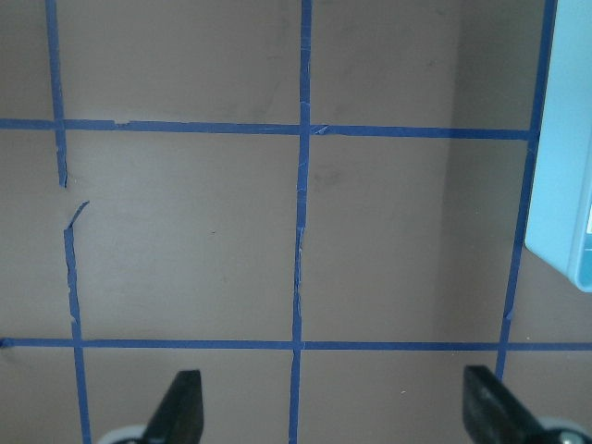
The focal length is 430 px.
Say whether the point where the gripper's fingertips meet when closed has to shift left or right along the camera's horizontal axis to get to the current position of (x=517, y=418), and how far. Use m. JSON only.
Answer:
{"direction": "right", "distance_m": 0.045}

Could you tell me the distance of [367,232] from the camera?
0.47 metres

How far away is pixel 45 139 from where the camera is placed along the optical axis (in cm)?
43.4

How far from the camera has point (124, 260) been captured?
46.4 centimetres

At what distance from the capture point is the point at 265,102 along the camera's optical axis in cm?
43.2

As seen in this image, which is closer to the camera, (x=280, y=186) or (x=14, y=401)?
(x=280, y=186)

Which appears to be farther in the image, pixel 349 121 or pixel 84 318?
pixel 84 318

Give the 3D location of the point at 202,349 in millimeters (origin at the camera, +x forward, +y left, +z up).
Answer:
(490, 109, -145)

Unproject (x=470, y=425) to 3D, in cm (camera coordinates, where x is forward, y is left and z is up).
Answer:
(13.9, -5.6, -6.6)

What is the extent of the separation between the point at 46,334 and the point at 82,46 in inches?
12.25

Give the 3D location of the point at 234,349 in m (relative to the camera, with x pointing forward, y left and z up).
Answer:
(0.491, 0.072, -0.145)

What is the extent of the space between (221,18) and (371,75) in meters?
0.16

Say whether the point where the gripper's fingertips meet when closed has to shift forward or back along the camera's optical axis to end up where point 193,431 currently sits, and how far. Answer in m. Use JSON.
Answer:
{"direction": "back", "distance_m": 0.026}

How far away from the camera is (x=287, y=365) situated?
497 millimetres

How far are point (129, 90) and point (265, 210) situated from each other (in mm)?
180

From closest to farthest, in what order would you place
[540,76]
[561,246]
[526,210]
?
1. [561,246]
2. [540,76]
3. [526,210]

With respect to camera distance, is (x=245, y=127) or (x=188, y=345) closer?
(x=245, y=127)

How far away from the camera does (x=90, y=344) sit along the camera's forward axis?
484mm

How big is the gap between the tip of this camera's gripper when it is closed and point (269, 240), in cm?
30.9

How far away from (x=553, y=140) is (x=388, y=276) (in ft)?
0.70

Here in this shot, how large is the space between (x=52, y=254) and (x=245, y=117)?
0.25m

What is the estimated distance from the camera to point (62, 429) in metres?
0.51

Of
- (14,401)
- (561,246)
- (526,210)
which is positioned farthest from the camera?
(14,401)

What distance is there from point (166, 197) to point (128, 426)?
0.926 ft

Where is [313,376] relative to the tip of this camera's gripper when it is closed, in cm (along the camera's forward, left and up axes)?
(34.1, -0.6, -12.2)

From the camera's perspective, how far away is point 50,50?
41.5 cm

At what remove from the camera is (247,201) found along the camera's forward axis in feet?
1.49
